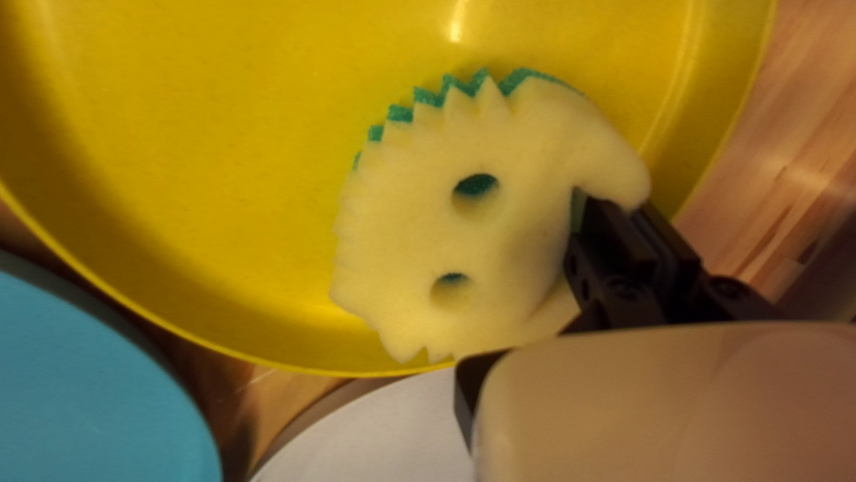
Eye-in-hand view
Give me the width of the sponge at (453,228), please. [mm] 73 mm
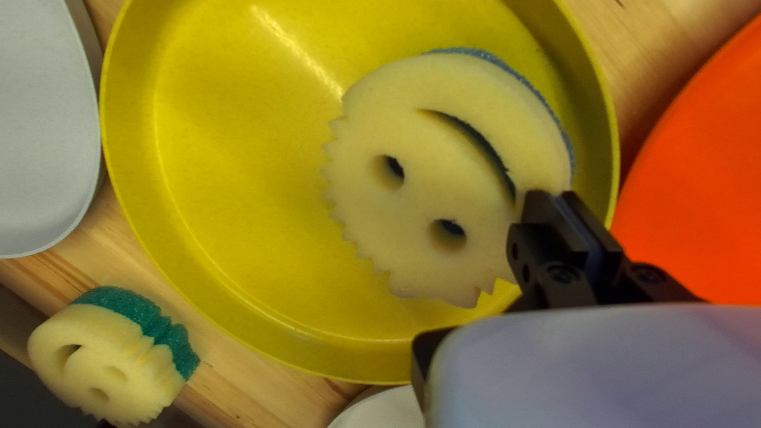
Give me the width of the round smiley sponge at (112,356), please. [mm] 95 mm
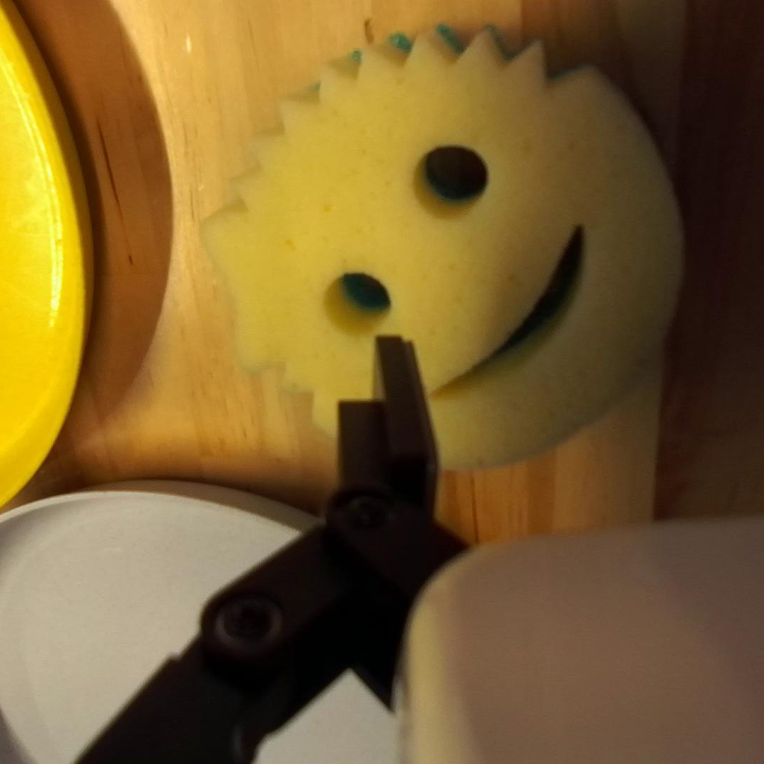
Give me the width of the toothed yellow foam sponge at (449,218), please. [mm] 98 mm
